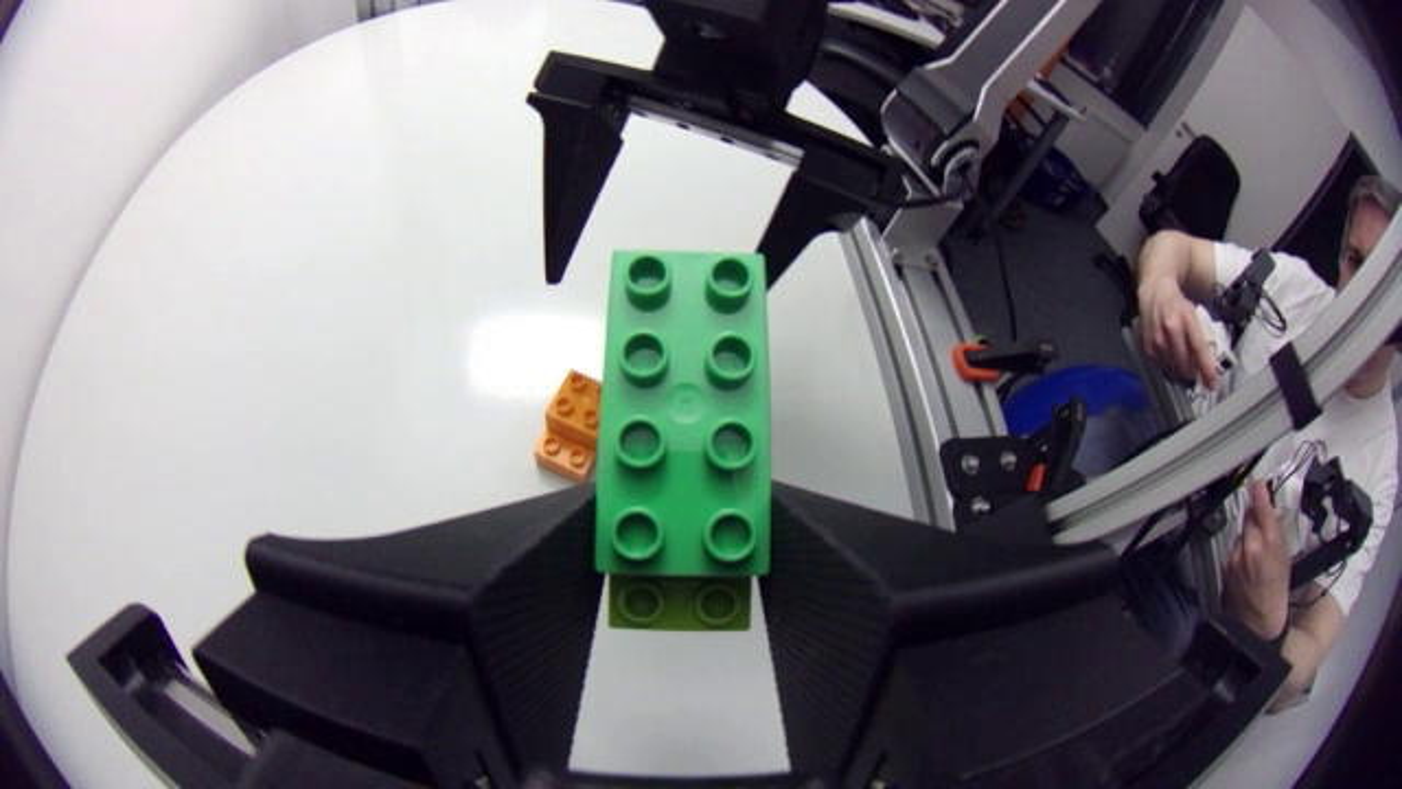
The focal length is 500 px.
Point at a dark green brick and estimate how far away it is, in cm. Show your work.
Position in the image: (688, 406)
Edges: (603, 425), (770, 425)
Size in pixels = 770 - 603 = 167 px
Actual size: about 3.2 cm
Distance = focal length * actual size / size in pixels = 500 * 3.2 / 167 = 9.6 cm
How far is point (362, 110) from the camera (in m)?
0.426
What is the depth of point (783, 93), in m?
0.167
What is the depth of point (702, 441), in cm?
9.1
